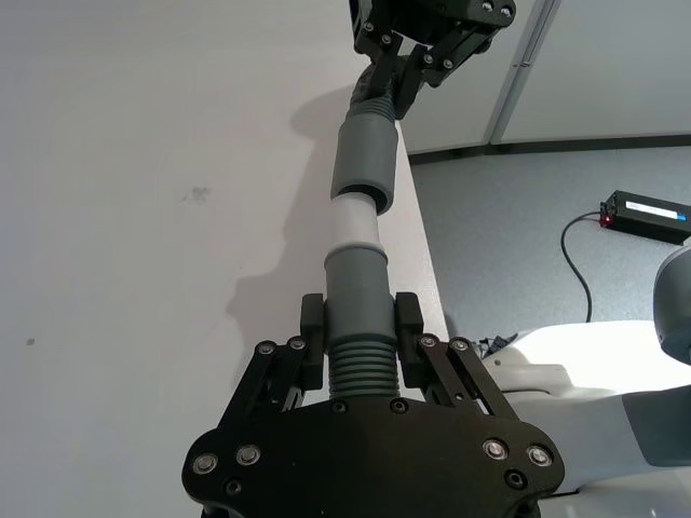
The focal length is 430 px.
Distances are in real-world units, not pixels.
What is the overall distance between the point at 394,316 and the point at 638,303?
38.55 inches

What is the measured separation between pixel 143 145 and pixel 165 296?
16.8cm

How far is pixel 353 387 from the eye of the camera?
15.9cm

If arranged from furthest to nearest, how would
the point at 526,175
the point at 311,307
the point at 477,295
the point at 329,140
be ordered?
the point at 526,175, the point at 477,295, the point at 329,140, the point at 311,307

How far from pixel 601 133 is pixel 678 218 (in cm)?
27.9

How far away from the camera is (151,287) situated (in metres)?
0.335

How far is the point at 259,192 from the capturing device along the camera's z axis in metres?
0.388

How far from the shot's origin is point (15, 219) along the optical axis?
0.351m

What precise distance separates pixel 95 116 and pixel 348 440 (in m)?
0.440

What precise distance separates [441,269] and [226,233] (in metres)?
0.654

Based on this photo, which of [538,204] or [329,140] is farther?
[538,204]

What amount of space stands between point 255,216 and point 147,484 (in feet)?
0.709

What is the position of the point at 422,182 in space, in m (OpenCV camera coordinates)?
(0.197, -0.196, 1.077)

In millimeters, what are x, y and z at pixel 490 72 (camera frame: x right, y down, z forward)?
(320, -411, 925)

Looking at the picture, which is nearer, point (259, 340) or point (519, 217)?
point (259, 340)

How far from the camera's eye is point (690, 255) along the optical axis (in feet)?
1.302

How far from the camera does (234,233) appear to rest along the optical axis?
1.202ft

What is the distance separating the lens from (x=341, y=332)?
6.64 inches

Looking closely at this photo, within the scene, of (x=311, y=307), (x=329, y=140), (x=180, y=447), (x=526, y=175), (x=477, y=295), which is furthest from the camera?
(x=526, y=175)

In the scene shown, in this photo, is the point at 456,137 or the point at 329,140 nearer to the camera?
the point at 329,140

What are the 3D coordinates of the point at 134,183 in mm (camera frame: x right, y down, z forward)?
(-192, -70, 385)

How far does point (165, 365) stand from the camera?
0.307m

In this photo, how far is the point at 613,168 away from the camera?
1.159m
